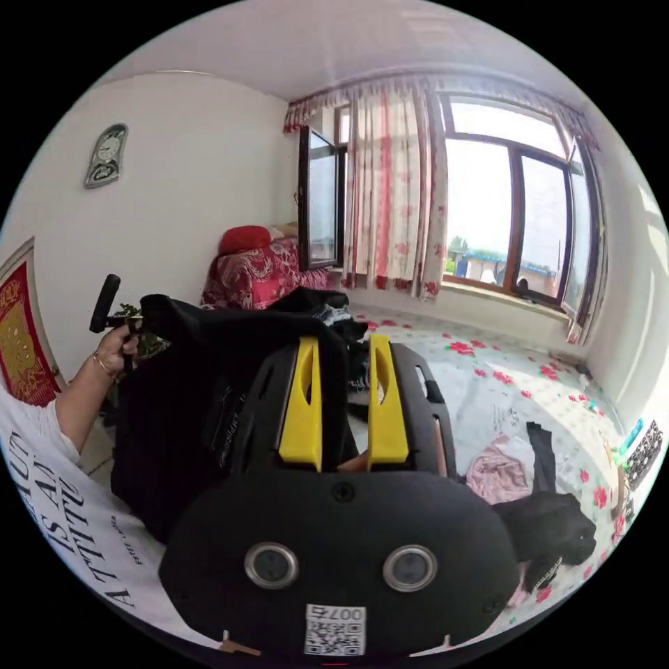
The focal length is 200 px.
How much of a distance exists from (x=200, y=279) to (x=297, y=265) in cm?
99.8

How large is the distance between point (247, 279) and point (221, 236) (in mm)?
712

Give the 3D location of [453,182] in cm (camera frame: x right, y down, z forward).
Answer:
(127.6, -171.5, 145.0)

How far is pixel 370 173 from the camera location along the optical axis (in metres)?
1.635

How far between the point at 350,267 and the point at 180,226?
182.5 cm

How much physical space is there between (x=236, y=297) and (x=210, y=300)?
0.418m

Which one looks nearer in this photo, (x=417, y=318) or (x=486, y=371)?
(x=486, y=371)

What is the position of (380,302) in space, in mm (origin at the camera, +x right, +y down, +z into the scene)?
(534, -454, 2203)

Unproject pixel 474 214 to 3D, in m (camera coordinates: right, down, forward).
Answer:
(1.493, -1.362, 1.509)

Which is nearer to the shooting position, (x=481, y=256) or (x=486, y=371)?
(x=486, y=371)

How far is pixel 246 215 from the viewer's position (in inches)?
67.86

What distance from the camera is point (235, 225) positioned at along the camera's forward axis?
5.494 feet

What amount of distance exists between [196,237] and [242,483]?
2.098 meters

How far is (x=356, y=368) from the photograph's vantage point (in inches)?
30.90

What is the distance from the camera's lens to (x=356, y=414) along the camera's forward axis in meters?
0.879

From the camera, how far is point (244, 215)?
170.2 cm

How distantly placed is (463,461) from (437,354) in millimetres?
923

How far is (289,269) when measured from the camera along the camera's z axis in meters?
1.821

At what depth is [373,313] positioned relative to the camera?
2177 mm

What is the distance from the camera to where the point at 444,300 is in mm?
1839
